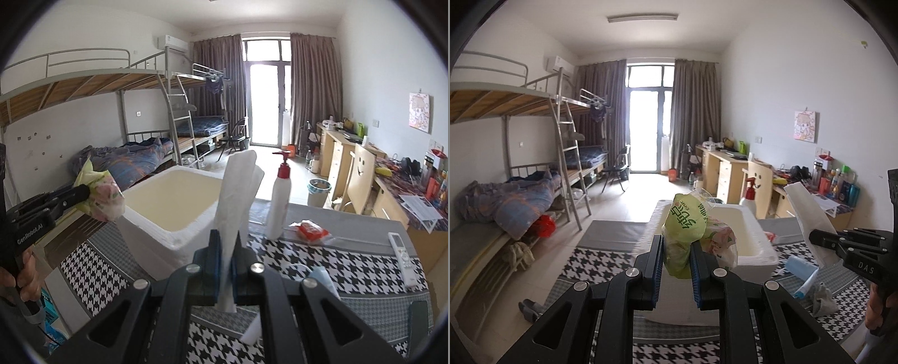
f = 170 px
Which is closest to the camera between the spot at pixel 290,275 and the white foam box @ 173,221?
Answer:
spot at pixel 290,275
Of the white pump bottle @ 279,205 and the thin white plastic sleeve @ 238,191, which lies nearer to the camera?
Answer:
thin white plastic sleeve
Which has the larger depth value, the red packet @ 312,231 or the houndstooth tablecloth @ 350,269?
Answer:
red packet
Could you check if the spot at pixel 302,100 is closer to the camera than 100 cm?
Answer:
no
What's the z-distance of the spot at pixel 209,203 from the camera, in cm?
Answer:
32.1
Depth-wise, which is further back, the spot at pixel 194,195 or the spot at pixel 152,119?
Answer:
spot at pixel 152,119
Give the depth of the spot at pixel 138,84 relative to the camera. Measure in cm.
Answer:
189.7
